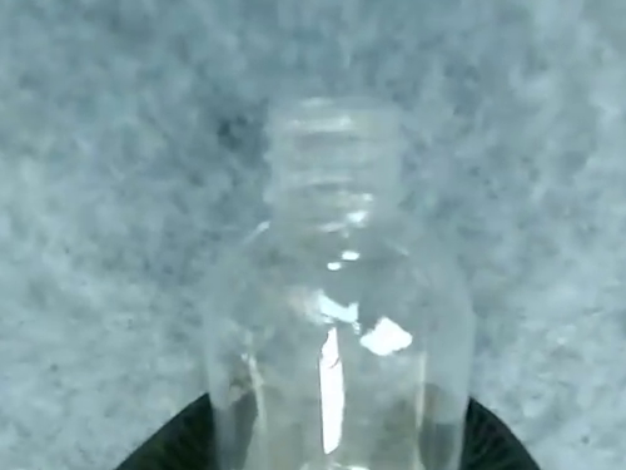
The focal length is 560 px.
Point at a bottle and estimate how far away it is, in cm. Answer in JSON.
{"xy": [339, 321], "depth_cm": 10.4}
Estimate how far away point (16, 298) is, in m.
0.118
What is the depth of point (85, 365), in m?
0.124
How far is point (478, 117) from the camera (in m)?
0.092
